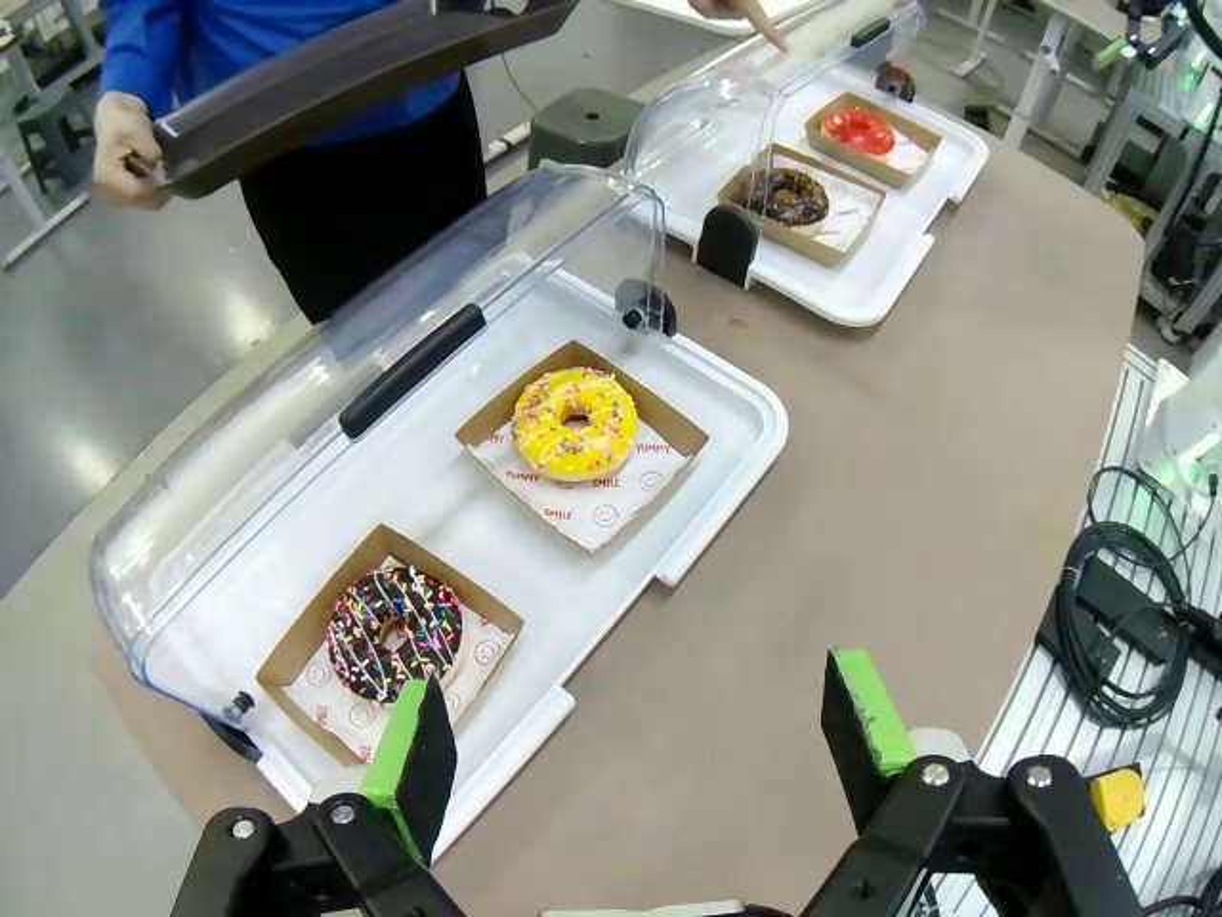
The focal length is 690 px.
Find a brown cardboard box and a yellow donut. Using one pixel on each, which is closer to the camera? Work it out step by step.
Brown cardboard box: pixel (799, 239), depth ≈ 62.8 cm
Yellow donut: pixel (587, 449), depth ≈ 49.1 cm
Compare the depths: 49.1 < 62.8
Closer to the camera: yellow donut
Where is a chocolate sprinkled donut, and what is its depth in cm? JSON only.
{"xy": [795, 201], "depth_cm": 65.1}
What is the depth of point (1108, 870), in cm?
6.2
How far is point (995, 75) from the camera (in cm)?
272.4
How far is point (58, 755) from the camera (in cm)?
108.3
